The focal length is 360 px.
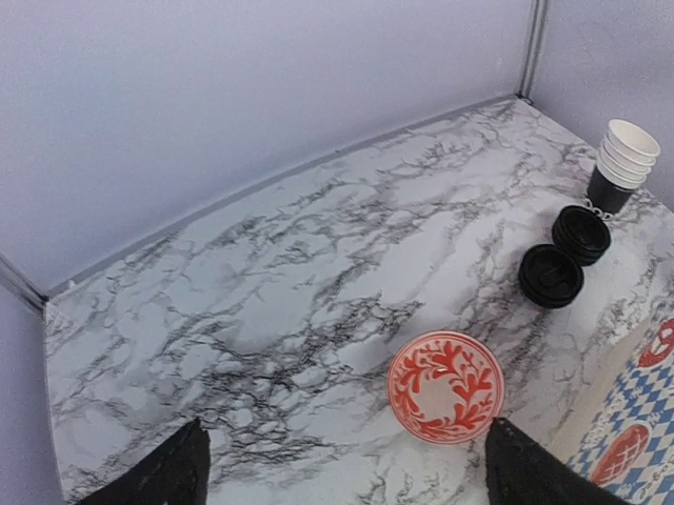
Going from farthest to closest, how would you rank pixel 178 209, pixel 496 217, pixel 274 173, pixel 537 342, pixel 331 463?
pixel 274 173 > pixel 178 209 > pixel 496 217 > pixel 537 342 > pixel 331 463

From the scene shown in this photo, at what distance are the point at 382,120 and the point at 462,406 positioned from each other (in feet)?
1.76

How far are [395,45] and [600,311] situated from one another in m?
0.54

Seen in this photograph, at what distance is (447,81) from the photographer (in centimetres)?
66.2

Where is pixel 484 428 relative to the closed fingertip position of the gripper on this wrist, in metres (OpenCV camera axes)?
(0.127, 0.100, 0.187)

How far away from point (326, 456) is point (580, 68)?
89.7 cm

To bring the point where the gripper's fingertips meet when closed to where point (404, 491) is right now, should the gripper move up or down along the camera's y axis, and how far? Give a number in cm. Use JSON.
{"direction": "down", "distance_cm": 18.0}

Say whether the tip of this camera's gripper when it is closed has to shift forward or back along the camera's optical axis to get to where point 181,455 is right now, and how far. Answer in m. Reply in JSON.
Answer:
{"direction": "back", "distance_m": 0.018}

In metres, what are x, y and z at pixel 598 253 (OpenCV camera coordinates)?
(0.352, -0.009, 0.405)

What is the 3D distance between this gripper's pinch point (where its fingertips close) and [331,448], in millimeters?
284

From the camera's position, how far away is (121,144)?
437 millimetres

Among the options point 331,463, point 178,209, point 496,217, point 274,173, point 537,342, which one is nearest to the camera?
point 331,463

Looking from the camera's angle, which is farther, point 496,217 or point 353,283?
point 496,217

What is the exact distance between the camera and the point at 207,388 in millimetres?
385

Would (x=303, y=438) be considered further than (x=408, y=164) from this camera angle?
No

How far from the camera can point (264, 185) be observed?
59.4 centimetres

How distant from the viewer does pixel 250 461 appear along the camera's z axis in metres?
0.33

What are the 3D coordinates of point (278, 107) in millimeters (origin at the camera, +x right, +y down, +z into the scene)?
(-105, -246, 535)

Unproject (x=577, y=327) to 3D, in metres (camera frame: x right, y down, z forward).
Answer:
(0.303, 0.088, 0.387)

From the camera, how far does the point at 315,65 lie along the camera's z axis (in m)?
0.51

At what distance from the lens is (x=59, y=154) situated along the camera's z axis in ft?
1.27

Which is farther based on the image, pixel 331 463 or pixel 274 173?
pixel 274 173

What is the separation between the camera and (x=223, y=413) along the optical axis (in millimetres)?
365

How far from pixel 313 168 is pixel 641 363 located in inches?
21.82

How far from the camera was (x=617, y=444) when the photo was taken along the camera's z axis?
0.536 feet

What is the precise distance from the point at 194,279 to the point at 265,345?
0.16 m

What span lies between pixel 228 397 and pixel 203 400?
0.03 m
